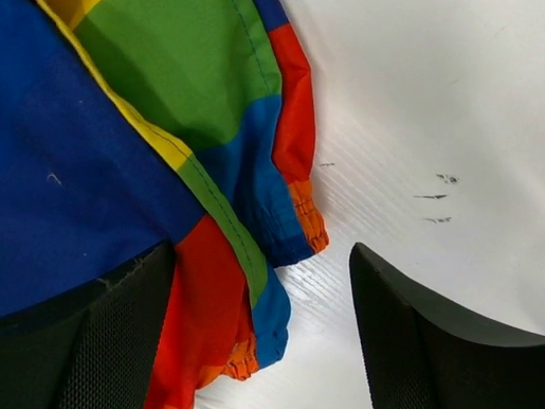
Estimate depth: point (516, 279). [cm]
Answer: 22.6 cm.
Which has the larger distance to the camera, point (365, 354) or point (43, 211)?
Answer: Point (43, 211).
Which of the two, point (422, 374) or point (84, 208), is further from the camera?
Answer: Point (84, 208).
